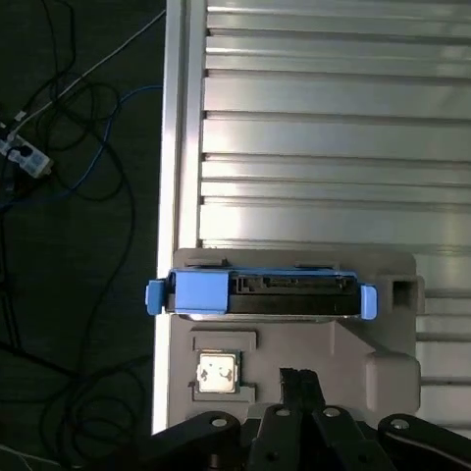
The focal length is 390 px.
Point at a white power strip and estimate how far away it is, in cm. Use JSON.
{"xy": [35, 164], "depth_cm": 110.6}
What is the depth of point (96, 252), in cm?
113.2
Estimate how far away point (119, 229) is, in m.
1.14
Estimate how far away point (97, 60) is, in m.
1.14
